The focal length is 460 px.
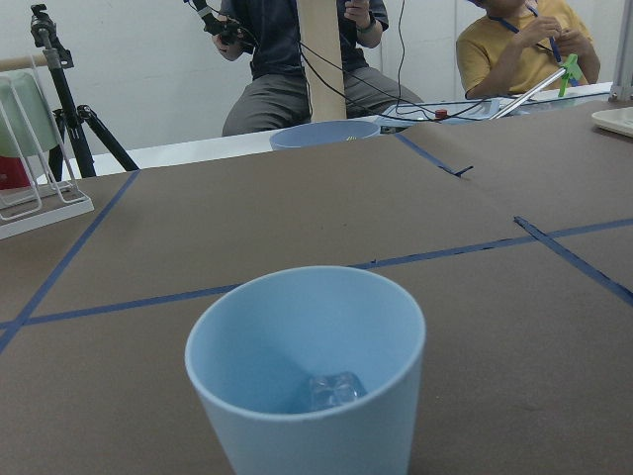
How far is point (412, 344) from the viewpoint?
0.519 feet

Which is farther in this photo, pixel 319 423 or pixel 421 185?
pixel 421 185

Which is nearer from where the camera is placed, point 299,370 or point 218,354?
point 218,354

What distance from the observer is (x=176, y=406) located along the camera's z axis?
24.1 centimetres

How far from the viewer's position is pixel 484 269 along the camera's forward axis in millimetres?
329

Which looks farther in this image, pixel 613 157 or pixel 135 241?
pixel 613 157

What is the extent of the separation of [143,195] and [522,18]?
1.659 meters

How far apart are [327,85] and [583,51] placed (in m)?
1.016

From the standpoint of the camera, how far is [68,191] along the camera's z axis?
0.593 m

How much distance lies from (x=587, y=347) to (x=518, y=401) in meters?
0.059

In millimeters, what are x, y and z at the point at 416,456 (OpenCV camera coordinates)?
(43, 93, 197)

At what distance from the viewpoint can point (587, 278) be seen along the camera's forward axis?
0.304 m

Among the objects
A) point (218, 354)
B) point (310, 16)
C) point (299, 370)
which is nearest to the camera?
point (218, 354)

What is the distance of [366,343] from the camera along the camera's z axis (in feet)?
0.605

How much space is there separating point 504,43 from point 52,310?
1778 mm

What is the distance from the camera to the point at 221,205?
0.514 m

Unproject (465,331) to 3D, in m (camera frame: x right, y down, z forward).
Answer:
(0.087, 0.053, 0.269)

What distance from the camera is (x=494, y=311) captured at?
283 mm

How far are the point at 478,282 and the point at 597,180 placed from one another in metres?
0.238

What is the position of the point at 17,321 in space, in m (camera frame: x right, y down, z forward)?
(-0.220, 0.060, 0.337)

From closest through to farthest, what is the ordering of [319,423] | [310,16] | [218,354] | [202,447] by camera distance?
[319,423], [218,354], [202,447], [310,16]

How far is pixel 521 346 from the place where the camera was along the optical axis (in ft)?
0.824

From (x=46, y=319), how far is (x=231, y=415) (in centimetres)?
27.3
